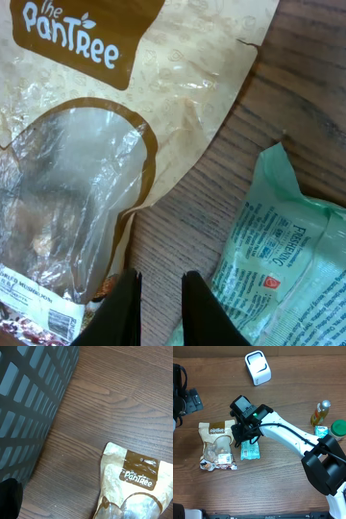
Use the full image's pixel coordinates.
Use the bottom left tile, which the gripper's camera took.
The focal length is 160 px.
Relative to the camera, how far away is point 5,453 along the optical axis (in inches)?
6.77

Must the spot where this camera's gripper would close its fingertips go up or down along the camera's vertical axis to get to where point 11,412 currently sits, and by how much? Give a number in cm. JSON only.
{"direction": "up", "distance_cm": 5.3}

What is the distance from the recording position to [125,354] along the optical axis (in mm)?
338

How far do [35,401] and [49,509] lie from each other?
9.37 inches

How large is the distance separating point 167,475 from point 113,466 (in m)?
0.109

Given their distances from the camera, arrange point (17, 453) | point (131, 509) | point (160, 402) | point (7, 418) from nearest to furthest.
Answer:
point (7, 418)
point (17, 453)
point (131, 509)
point (160, 402)

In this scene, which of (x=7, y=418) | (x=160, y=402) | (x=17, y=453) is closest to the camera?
(x=7, y=418)

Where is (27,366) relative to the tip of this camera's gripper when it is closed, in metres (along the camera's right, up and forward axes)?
(-0.059, 0.095, 0.053)

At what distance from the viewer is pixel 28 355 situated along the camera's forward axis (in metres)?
0.142

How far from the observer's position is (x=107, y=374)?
337 millimetres

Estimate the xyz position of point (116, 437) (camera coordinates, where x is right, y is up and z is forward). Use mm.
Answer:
(64, -10, 324)

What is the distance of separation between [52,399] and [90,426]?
0.355ft

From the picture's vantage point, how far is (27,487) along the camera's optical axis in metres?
0.334

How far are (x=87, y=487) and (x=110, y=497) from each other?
0.183 feet

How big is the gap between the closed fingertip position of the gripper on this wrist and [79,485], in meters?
0.241

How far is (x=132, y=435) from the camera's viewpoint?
0.321m

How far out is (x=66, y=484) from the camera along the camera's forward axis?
32.6cm

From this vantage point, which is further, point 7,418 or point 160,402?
point 160,402

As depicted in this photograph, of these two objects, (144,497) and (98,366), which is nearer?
(144,497)

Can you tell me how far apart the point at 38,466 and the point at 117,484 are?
0.169 metres

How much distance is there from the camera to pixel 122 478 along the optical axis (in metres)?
0.299

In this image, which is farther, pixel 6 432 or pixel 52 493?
pixel 52 493

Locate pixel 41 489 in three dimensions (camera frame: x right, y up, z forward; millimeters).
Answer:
(-94, -120, 331)

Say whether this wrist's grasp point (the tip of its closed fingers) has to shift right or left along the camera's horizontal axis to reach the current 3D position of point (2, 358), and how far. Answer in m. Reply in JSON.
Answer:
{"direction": "left", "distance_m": 0.064}

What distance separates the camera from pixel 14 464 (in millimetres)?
207

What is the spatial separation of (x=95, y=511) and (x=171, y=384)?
310 mm

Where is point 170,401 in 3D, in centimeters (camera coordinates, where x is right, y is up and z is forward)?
(17.8, 6.7, 32.0)
